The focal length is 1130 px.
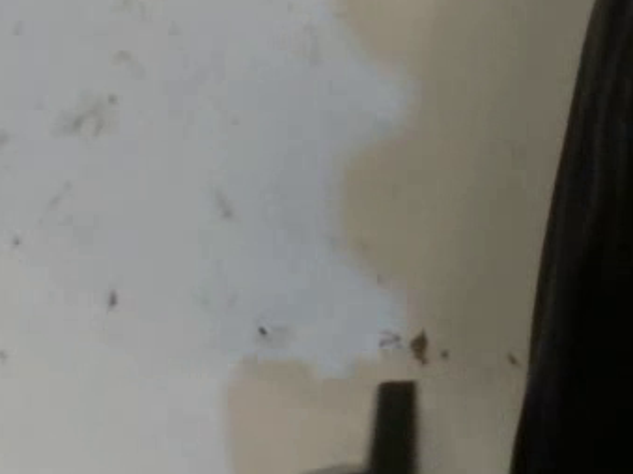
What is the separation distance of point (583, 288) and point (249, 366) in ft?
0.23

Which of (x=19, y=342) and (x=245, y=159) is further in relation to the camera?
(x=19, y=342)

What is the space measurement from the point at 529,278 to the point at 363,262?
0.100 ft

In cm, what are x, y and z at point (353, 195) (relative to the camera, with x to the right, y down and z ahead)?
(0.7, -0.8, 20.1)

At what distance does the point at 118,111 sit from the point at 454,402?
0.268 feet

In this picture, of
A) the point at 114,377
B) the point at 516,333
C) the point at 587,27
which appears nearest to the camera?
the point at 587,27

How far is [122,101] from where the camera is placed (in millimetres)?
207

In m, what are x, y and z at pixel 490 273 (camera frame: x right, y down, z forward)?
(0.031, 0.007, 0.199)

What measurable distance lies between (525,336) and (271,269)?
48 millimetres

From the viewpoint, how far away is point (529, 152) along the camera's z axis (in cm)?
18.9

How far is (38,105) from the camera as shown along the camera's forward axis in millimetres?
212

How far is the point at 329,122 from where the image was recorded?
197 mm

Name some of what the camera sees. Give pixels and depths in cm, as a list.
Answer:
- tabletop (51,155): 21.5 cm

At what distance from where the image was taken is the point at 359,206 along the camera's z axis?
202 mm

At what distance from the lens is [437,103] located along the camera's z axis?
19.1 cm

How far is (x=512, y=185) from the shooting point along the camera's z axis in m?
0.19

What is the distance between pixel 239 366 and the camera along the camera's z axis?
22.1cm

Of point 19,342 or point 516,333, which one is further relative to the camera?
point 19,342
